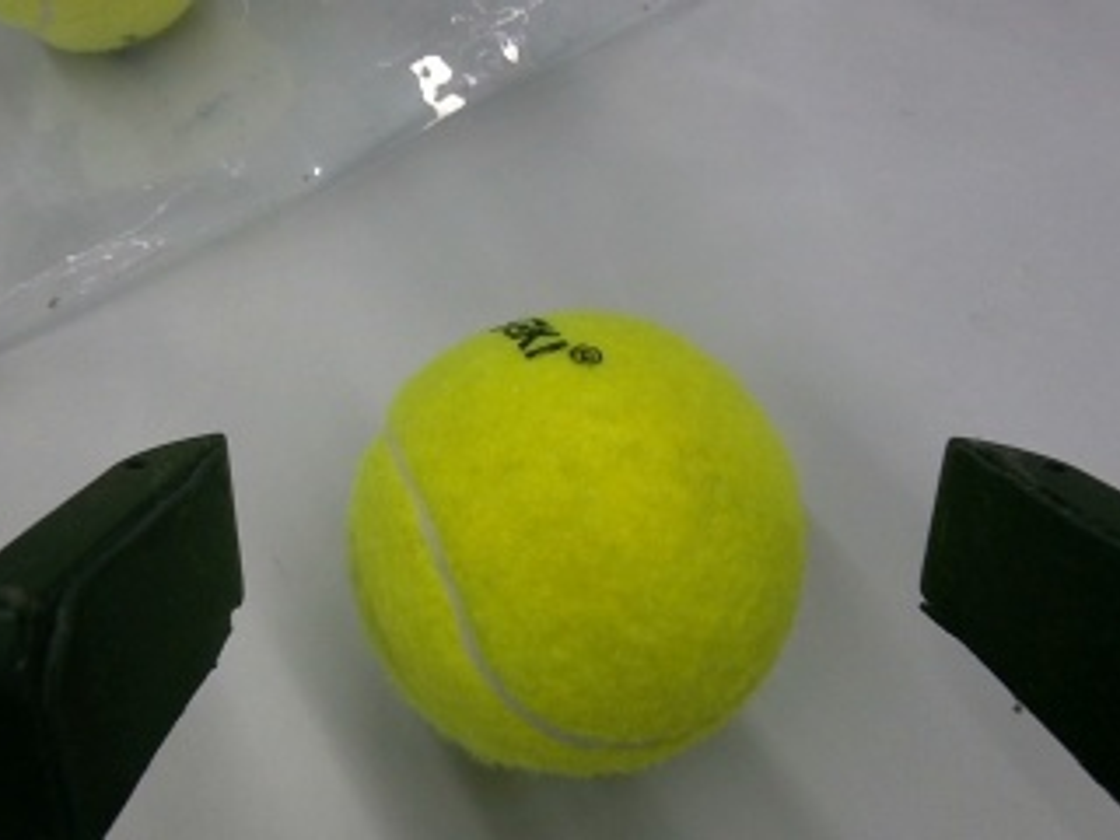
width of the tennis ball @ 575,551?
About 5.9 centimetres.
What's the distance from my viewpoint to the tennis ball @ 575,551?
Depth: 8.4 centimetres.
